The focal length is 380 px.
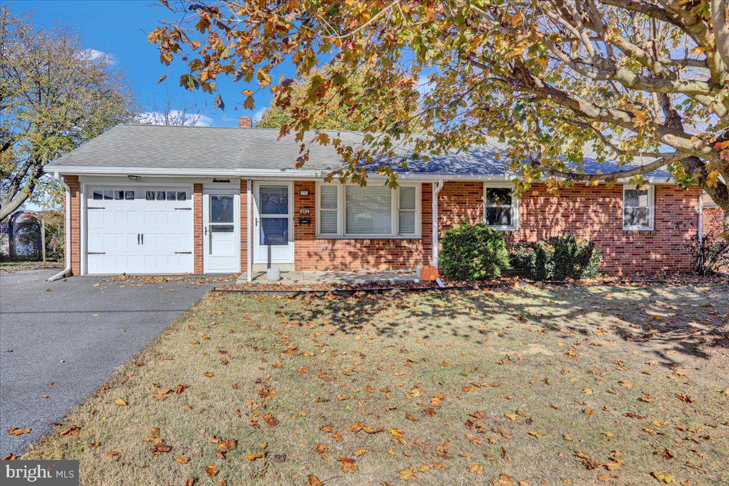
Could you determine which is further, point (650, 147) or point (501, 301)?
point (650, 147)

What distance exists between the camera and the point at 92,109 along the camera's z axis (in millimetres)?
15734

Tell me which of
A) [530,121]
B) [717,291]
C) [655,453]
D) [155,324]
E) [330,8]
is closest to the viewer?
[655,453]

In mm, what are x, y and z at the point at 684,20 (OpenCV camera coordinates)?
(3054, -2122, 3637)

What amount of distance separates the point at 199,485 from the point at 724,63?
5689mm

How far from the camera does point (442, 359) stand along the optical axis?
466cm

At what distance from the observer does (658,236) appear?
1136 centimetres

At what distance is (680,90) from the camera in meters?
3.92

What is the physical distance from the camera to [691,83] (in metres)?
3.93

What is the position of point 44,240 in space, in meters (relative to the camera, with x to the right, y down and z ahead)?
(-11.93, -0.10, 14.23)

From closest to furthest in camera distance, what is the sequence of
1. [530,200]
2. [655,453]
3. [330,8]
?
1. [655,453]
2. [330,8]
3. [530,200]

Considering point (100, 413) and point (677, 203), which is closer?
point (100, 413)

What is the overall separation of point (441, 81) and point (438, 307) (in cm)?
405

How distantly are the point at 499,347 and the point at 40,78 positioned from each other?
1894 cm

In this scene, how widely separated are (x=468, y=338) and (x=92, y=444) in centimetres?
438

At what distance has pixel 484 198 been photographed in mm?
10875

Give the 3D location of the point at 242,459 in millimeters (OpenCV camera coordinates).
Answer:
(-867, 1542, 2717)

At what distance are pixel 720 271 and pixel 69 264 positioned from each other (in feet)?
59.1

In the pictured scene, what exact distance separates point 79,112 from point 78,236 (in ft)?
27.4

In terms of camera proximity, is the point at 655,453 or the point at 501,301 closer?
the point at 655,453

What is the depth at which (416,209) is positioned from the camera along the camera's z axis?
10.8 m

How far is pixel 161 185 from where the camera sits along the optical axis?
10117 mm

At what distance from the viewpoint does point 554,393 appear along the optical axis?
3.76 meters
